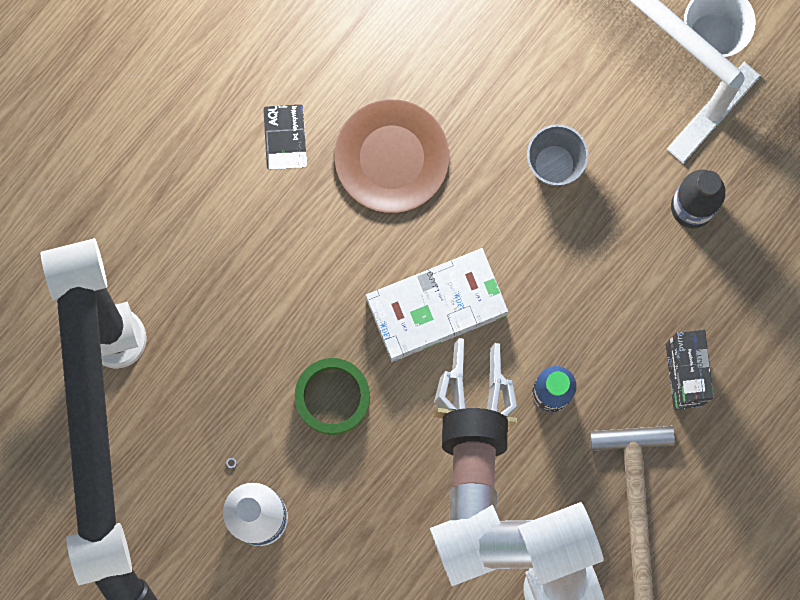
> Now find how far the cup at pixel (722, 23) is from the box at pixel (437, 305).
0.53 metres
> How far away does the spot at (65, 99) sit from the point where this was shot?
4.22 metres
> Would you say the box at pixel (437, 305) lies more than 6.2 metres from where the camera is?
Nope
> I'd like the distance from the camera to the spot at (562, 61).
4.23 metres
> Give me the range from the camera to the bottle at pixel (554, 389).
4.01 metres
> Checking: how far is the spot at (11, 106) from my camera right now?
4.22 metres
